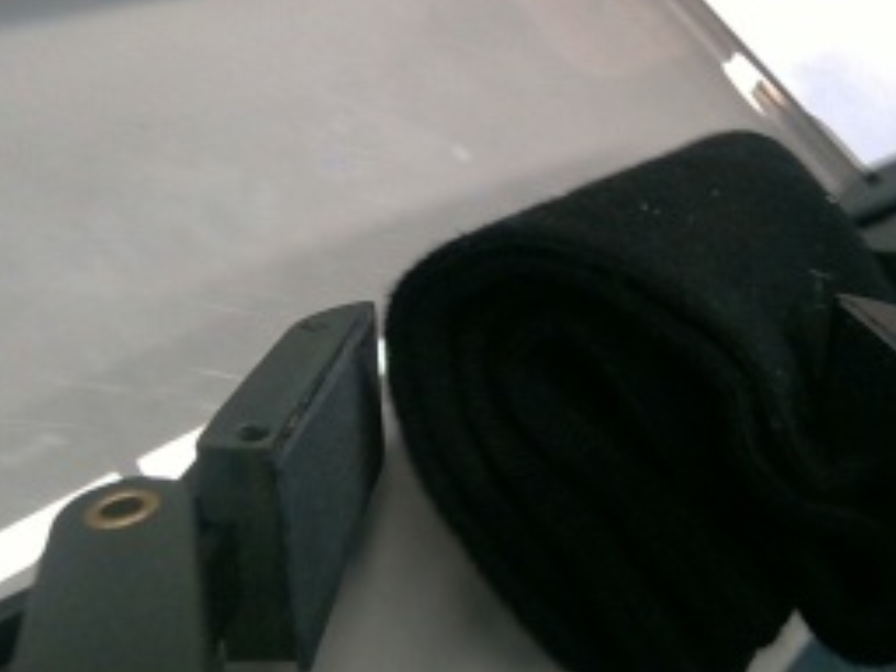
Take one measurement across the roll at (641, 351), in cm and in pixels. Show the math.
Physical size ~ 5.3 cm
Edges: (579, 192), (756, 648)
Size in pixels = sqrt((756 - 579)**2 + (648 - 192)**2) = 489 px
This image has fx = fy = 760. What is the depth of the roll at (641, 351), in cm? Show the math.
Depth = focal length * physical size / size in pixels = 760 * 5.3 / 489 = 8.2 cm
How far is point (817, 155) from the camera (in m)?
0.19
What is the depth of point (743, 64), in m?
0.19
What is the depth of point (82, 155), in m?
0.12
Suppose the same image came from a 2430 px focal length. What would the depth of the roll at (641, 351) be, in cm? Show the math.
Depth = focal length * physical size / size in pixels = 2430 * 5.3 / 489 = 26.3 cm
